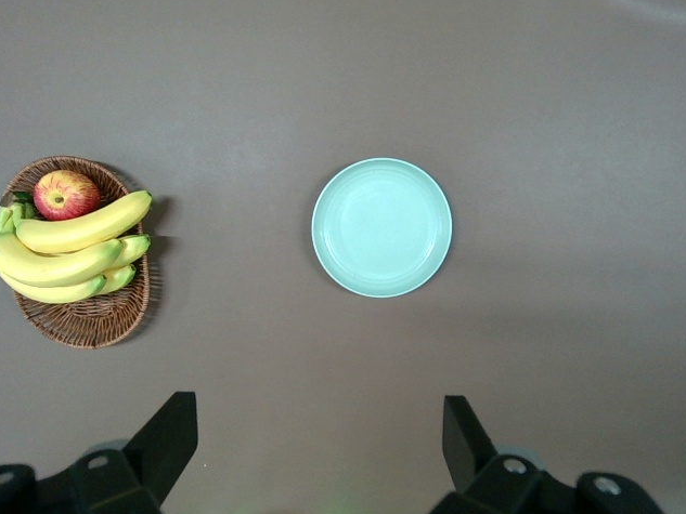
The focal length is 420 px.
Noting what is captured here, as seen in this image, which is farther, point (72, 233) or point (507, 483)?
point (72, 233)

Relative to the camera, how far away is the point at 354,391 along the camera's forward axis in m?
0.658

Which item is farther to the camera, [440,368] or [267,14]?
[440,368]

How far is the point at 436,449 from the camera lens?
67.0cm

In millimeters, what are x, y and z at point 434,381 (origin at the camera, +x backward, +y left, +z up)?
(-653, -142, -195)

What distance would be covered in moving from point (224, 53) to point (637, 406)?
2.700ft

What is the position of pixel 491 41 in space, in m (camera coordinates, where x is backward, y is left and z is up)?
(-0.584, -0.207, 0.302)

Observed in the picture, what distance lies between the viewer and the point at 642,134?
1.961 ft

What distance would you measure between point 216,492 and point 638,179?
0.822 m

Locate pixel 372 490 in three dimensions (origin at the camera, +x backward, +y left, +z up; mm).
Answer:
(-682, -48, -385)

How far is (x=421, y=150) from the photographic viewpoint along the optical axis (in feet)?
1.988

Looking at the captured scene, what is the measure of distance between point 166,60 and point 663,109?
71.0 centimetres

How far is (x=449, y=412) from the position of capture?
0.141 metres

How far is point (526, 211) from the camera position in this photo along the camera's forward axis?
615 mm

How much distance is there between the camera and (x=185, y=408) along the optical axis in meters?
0.140

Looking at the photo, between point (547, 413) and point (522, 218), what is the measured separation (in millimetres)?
316

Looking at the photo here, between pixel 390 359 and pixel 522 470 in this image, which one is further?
pixel 390 359

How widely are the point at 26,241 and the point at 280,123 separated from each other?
36.9 cm

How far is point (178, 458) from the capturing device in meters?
0.136

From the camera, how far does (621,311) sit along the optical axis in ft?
2.079

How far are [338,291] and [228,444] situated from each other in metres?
0.311

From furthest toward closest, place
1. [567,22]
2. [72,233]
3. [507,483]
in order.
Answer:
[567,22], [72,233], [507,483]

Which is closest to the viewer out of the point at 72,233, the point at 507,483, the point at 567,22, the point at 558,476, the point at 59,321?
the point at 507,483
